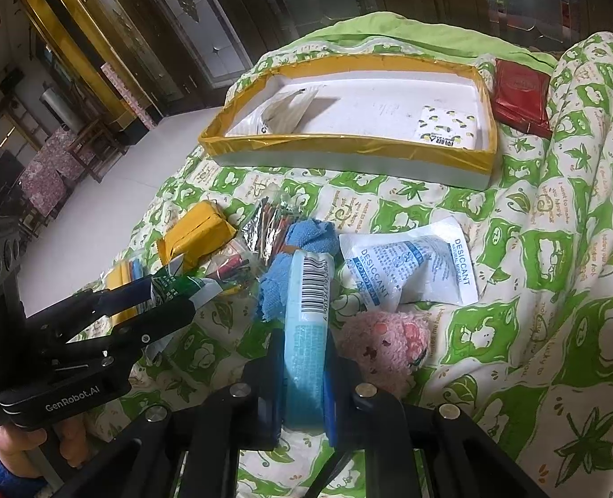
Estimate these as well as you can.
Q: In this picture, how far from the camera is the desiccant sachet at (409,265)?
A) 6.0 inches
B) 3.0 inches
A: A) 6.0 inches
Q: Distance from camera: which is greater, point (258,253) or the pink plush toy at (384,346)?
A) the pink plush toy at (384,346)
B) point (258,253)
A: B) point (258,253)
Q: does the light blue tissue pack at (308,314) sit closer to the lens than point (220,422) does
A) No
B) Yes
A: A) No
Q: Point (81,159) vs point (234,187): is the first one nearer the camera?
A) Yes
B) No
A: B) No
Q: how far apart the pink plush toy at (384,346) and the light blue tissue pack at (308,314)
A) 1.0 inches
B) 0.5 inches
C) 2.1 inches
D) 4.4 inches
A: C) 2.1 inches
